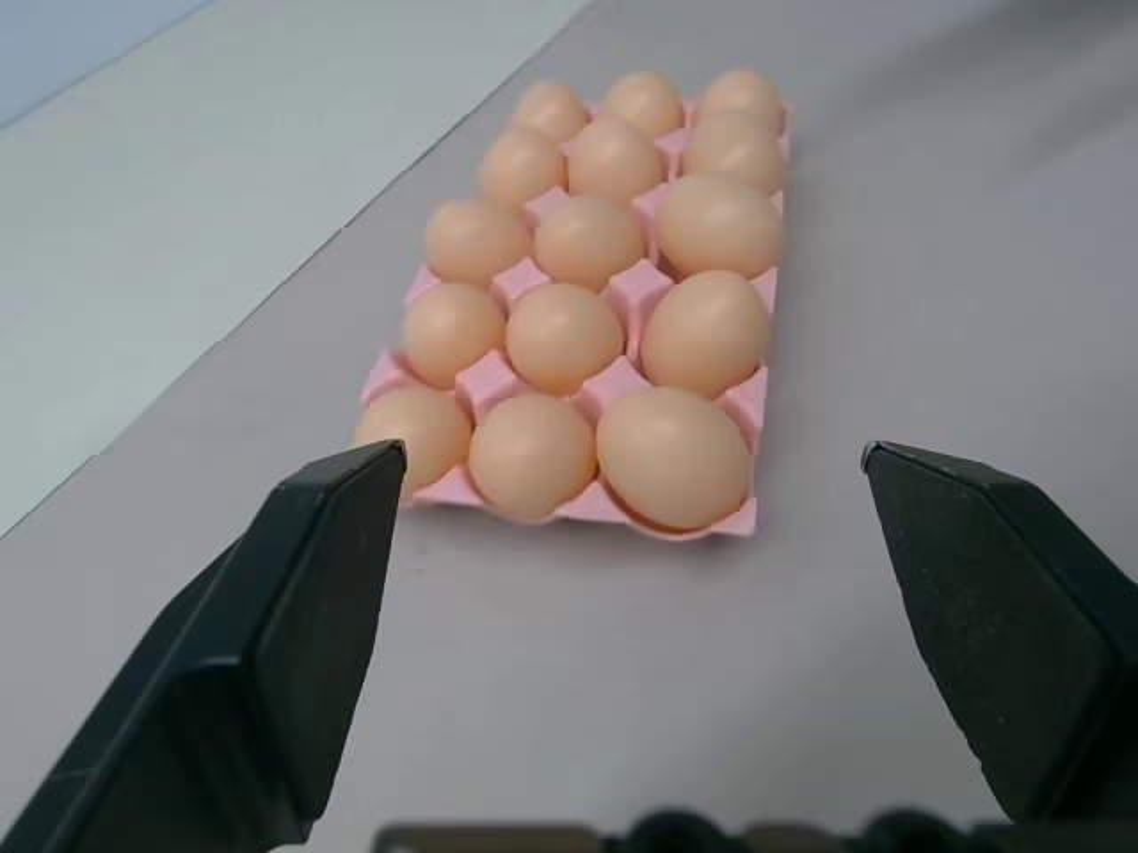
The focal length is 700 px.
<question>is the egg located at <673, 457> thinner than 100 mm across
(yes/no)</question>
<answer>yes</answer>
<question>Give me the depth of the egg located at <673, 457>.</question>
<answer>190 mm</answer>
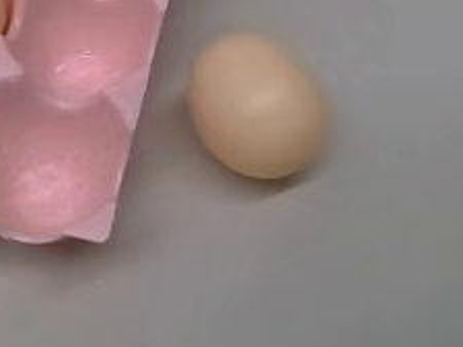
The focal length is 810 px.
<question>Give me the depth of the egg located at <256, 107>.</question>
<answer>225 mm</answer>
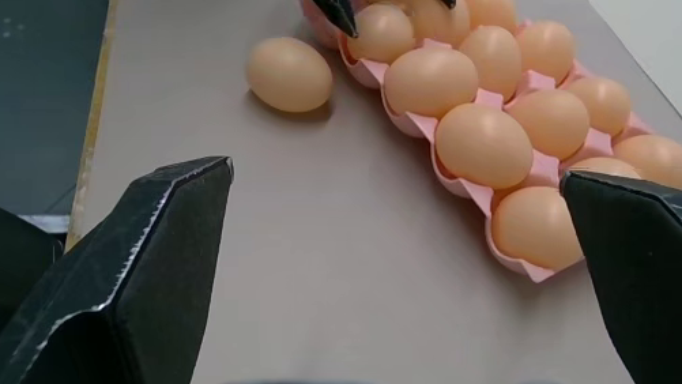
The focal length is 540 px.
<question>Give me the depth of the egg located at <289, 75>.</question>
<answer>281 mm</answer>
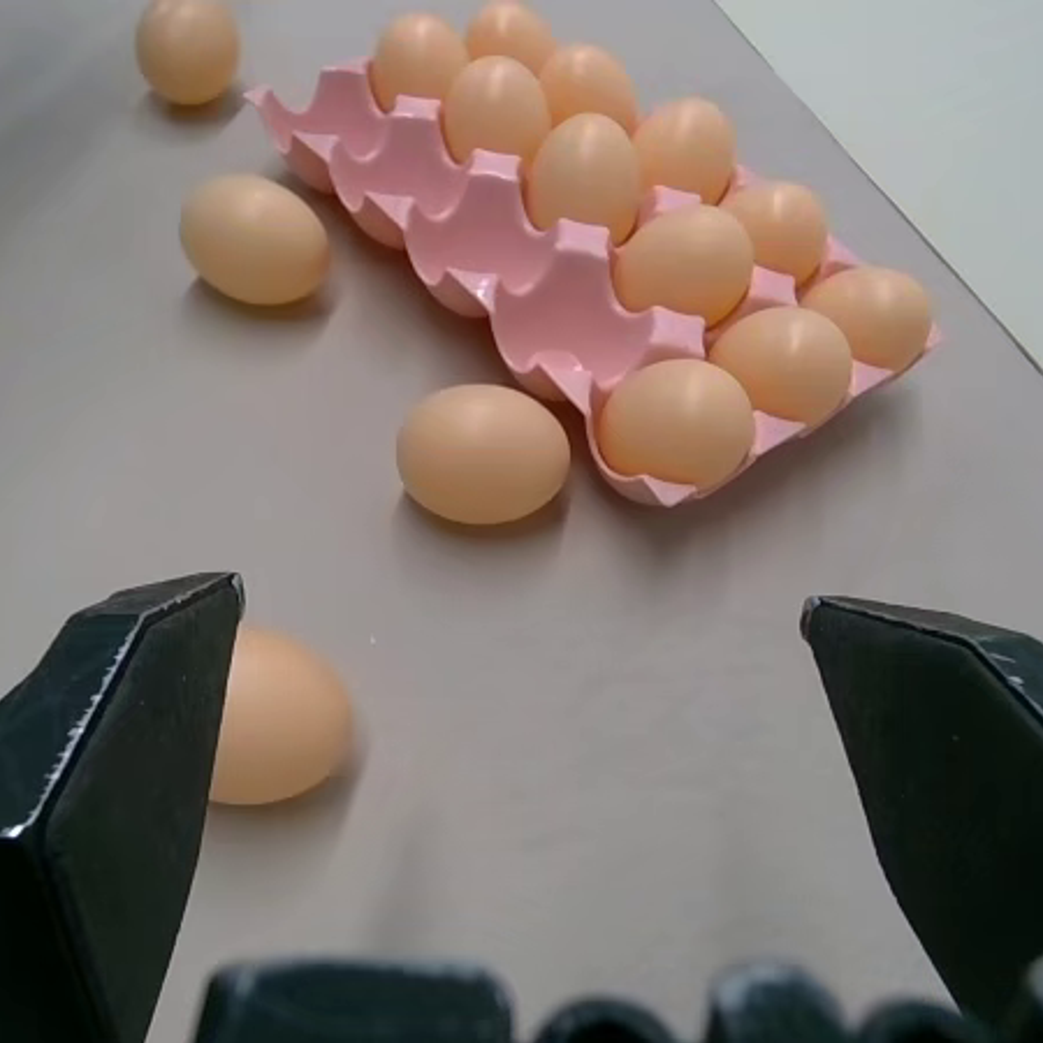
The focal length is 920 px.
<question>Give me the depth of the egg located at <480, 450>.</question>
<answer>240 mm</answer>
